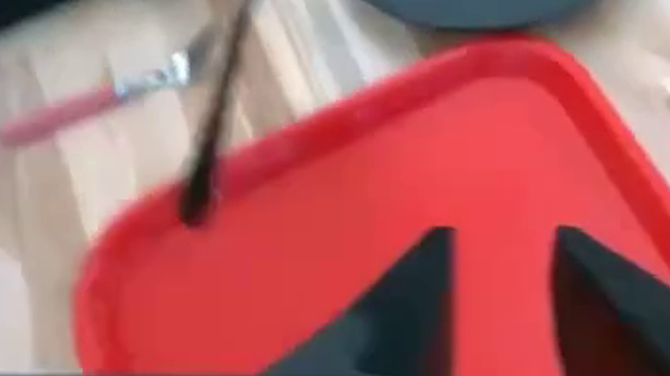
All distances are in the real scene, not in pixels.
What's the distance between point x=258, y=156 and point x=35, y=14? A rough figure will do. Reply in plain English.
Approximately 0.27 meters.
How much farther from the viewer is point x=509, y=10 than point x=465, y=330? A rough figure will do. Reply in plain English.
About 0.06 meters further away.
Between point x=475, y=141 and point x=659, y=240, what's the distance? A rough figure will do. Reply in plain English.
~0.13 meters
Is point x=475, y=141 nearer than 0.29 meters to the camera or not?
No
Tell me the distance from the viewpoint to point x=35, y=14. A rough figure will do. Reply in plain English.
Approximately 0.56 meters.
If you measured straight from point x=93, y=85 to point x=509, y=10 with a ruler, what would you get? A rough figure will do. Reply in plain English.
Approximately 0.32 meters.
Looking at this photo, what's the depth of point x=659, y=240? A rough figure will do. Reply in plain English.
It's roughly 0.34 meters from the lens.
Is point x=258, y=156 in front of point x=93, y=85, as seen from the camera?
Yes
